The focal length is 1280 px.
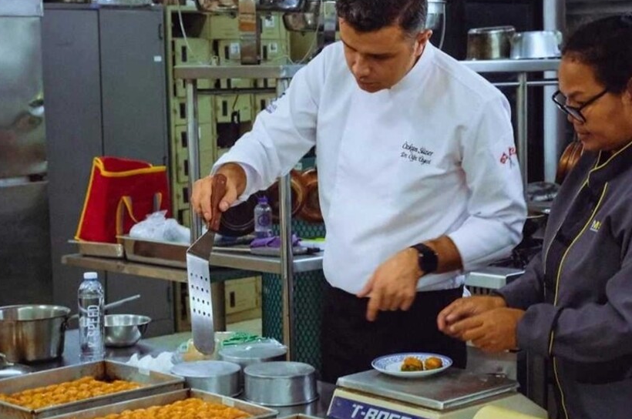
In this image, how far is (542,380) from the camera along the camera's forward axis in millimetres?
3917

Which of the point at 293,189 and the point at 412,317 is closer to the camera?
the point at 412,317

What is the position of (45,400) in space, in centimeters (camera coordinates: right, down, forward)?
(-57, 40, 271)

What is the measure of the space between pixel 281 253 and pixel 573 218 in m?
1.66

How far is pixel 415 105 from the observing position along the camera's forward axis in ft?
9.44

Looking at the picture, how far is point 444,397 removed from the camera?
2.37m

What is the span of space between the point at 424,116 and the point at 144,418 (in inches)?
35.8

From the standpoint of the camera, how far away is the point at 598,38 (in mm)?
2267

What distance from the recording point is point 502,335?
7.64 feet

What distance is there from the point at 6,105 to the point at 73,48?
0.69m

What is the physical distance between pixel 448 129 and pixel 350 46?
0.99 feet

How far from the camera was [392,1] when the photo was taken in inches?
104

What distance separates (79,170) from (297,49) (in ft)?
7.17

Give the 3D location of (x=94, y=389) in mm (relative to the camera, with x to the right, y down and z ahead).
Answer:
(-486, 395, 2813)

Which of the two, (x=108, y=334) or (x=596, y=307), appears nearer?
(x=596, y=307)

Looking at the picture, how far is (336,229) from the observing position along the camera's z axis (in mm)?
2976

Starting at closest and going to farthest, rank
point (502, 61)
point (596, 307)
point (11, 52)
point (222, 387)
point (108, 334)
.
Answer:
point (596, 307)
point (222, 387)
point (108, 334)
point (502, 61)
point (11, 52)

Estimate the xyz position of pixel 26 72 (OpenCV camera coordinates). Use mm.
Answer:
(-1568, -745, 6999)

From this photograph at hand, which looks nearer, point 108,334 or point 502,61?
point 108,334

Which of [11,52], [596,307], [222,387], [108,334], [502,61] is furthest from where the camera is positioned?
[11,52]

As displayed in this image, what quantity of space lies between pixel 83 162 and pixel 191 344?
15.1 ft

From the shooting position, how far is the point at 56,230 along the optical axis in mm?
7470

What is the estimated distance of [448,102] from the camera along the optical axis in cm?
286
